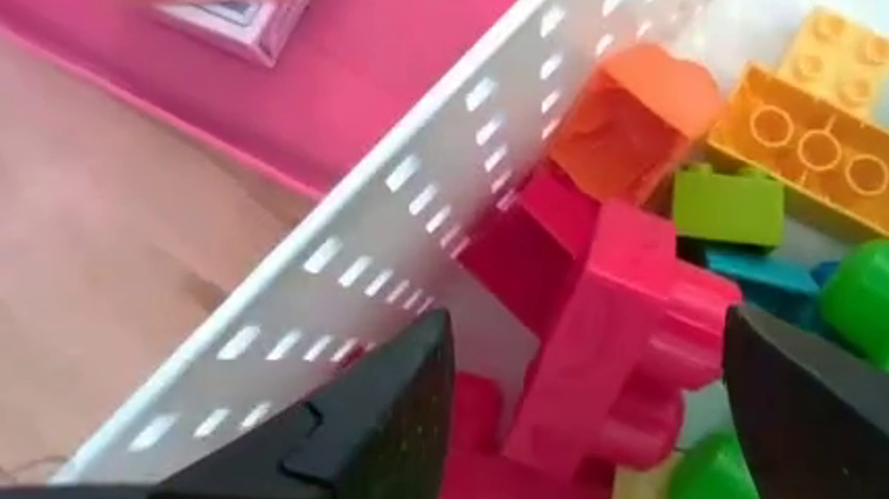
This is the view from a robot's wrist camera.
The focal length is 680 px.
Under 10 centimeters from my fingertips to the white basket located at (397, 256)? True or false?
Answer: true
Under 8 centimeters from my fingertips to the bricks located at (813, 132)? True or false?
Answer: false
